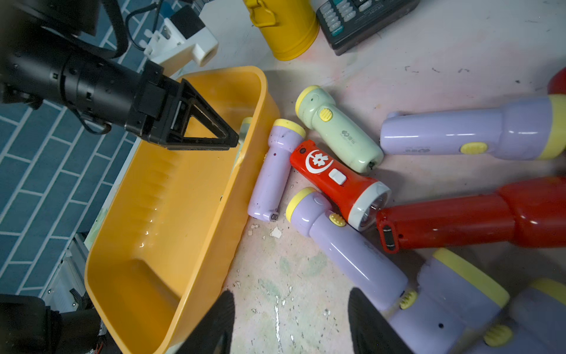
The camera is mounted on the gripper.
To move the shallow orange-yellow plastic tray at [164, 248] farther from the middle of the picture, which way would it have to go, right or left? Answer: left
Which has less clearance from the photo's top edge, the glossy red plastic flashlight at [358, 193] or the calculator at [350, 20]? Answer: the calculator
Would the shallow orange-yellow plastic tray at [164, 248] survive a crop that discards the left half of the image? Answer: no
